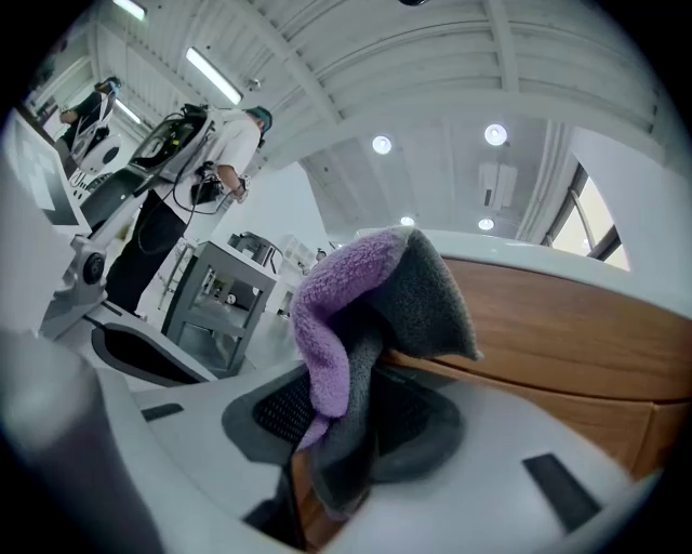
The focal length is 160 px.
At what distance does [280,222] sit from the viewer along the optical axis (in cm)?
331.9

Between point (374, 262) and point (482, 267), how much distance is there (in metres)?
0.089

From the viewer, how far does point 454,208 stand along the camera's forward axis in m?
4.134

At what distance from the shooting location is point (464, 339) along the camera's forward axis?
0.218 feet

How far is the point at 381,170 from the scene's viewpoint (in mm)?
4121

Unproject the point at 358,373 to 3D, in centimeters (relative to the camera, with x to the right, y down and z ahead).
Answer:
(0.7, 5.1, 8.1)

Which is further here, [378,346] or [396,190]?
[396,190]

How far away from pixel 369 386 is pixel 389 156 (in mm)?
4976

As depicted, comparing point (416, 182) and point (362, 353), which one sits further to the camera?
point (416, 182)

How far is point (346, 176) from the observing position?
15.366ft

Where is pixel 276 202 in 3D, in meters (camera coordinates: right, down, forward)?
(-1.434, -1.617, 3.085)

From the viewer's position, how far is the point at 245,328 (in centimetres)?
73.9

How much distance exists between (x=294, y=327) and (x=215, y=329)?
84.0 centimetres

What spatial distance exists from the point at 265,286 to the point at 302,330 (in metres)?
0.818

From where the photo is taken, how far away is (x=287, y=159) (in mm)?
2296

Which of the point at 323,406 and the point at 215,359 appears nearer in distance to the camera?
the point at 323,406

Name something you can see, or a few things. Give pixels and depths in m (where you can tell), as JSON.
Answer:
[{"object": "cloth", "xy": [363, 310], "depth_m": 0.092}, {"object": "person", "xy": [211, 163]}]

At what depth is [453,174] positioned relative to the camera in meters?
3.268
